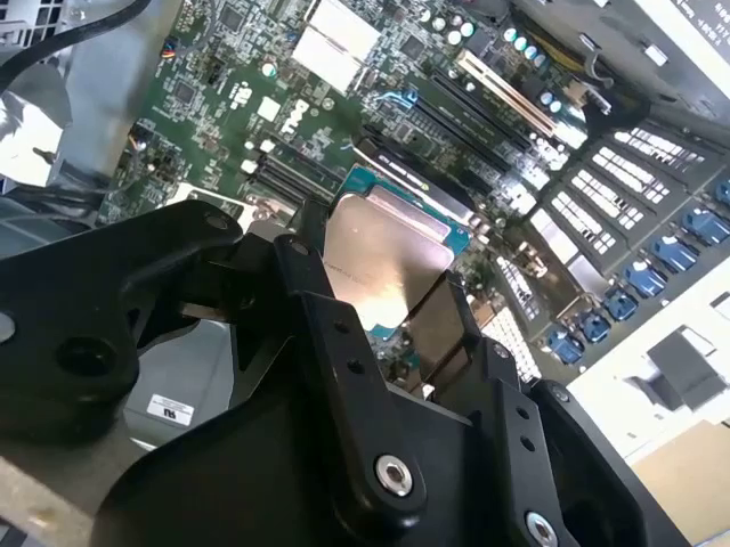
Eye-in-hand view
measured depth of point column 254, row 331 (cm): 10.2
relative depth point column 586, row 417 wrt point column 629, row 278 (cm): -15.0
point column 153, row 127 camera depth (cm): 32.3
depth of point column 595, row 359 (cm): 26.4
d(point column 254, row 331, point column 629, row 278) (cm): 23.7
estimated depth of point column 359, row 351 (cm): 8.3
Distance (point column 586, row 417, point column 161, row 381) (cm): 30.3
